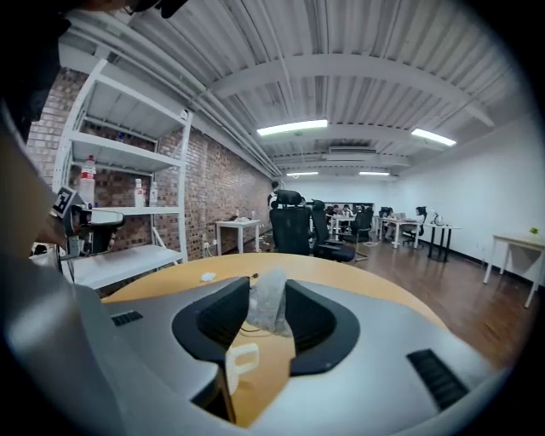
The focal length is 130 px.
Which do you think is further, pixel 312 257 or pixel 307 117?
pixel 307 117

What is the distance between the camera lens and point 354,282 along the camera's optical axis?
0.421m

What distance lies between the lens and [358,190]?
3.908 metres

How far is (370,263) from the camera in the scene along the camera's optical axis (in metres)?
1.965

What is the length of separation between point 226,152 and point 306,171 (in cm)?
286.9

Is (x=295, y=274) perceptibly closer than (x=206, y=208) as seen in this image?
Yes

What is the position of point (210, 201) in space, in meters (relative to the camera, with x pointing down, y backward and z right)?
(-0.277, -2.189, -1.085)

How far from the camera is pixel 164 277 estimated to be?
16.05 inches

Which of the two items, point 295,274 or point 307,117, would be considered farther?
point 307,117

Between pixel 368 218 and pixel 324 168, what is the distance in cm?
263.9

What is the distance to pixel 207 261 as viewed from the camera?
2.009 ft

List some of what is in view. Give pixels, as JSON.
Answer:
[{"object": "crumpled whitish wad", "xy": [272, 298]}, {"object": "cup", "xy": [240, 362]}]

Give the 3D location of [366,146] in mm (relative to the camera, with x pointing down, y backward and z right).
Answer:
(-2033, -2932, 2737)

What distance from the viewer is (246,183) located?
11.024 ft

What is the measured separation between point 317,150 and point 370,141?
5.195ft

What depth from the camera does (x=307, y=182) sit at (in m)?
4.414

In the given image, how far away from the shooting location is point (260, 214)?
4.284 meters

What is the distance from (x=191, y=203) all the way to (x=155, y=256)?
110.3cm
